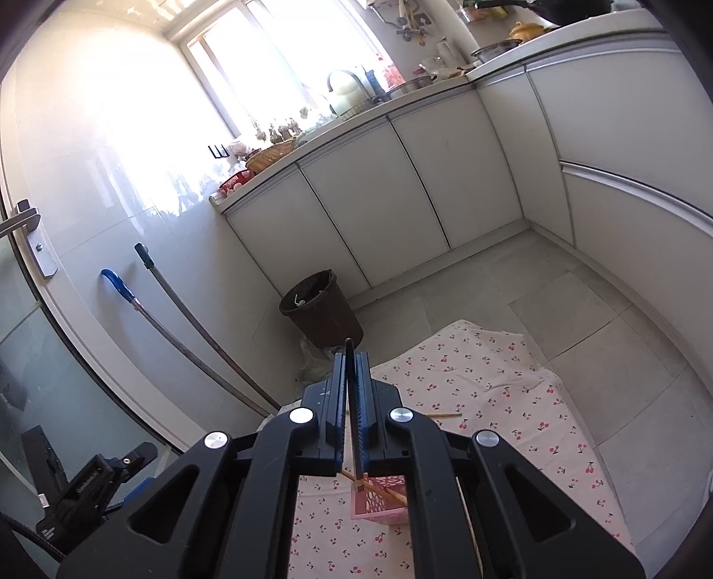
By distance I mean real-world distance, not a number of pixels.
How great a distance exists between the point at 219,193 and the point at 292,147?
1.286ft

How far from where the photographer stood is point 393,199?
1057 mm

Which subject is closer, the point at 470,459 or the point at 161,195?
the point at 470,459

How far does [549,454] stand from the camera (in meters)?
0.25

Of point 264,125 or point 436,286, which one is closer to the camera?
point 436,286

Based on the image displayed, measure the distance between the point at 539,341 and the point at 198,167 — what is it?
1493 millimetres

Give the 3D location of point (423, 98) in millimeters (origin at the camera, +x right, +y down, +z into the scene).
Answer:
(278, -760, 839)

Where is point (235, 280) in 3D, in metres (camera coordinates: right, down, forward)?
(-0.459, -0.054, 1.015)

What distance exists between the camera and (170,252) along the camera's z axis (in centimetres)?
74.0

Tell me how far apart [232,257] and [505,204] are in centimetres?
120.5

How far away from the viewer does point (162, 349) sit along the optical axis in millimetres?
574

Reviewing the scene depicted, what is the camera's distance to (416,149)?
3.114ft

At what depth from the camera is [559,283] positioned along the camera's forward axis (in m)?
0.77

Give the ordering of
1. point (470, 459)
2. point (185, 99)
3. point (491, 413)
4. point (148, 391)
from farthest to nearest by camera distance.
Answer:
point (185, 99), point (148, 391), point (491, 413), point (470, 459)

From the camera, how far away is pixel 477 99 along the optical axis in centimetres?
81.7

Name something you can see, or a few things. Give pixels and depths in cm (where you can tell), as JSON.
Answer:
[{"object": "basket", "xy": [379, 503], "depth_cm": 27.4}, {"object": "dark chopstick", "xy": [352, 412]}, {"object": "cloth", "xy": [490, 388], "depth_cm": 38.8}]

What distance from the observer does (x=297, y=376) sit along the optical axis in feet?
3.58

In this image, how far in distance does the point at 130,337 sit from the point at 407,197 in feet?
3.47
